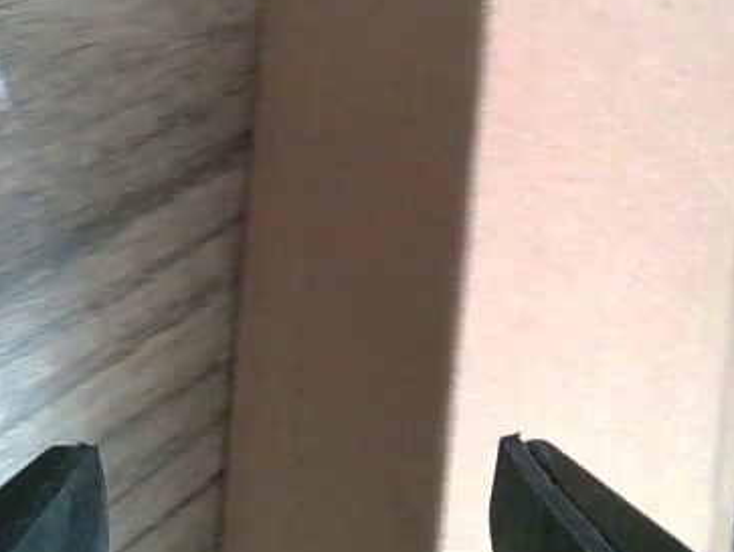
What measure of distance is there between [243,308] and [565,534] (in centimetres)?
8.4

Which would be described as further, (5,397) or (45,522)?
(5,397)

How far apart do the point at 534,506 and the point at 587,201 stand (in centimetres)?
6.9

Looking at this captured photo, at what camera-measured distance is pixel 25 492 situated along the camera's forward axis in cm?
7.7

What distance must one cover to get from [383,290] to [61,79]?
5.8cm

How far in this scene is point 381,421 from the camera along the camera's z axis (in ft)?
0.41

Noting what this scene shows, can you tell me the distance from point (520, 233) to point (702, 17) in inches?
3.05

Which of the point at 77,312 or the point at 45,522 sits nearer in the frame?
the point at 45,522

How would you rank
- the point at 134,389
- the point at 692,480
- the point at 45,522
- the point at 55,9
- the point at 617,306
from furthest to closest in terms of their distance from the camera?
the point at 692,480 → the point at 617,306 → the point at 134,389 → the point at 55,9 → the point at 45,522

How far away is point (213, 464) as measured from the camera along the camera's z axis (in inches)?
5.82

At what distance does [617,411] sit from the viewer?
0.16 metres

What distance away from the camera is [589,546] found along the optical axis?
0.07m

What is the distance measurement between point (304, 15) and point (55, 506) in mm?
90

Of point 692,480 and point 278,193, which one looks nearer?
point 278,193

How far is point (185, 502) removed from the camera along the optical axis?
0.14m

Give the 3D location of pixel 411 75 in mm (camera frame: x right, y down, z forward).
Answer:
(7, -30, 118)

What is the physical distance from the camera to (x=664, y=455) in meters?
0.18

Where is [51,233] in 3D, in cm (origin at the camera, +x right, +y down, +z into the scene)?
(-4.7, -0.6, 11.4)

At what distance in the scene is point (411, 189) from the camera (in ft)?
0.39

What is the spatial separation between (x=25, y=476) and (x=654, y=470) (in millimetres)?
136

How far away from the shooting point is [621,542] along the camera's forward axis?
0.07 meters

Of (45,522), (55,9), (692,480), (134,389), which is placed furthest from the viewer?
(692,480)

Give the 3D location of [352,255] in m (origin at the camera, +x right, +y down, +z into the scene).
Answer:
(-0.002, -0.003, 0.127)
